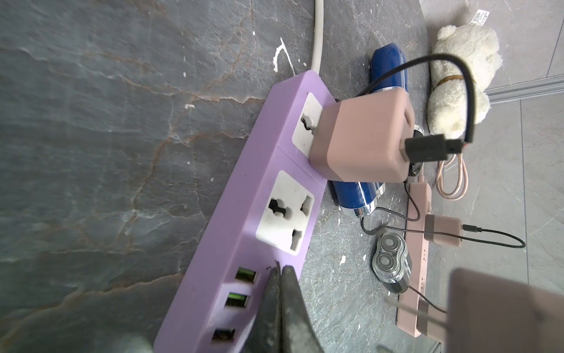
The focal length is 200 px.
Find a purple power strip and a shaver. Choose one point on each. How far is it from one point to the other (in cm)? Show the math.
Purple power strip: at (230, 250), depth ≈ 8.5 cm
Shaver: at (390, 260), depth ≈ 23.2 cm
Gap in the image plane ≈ 16.6 cm
Depth gap = 23.2 - 8.5 = 14.7 cm
Distance = √(gap in the image plane² + depth gap²) = √(16.6² + 14.7²) = 22.2 cm
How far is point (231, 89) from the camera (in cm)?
11.6
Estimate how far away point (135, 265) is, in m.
0.085
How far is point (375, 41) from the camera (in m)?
0.260
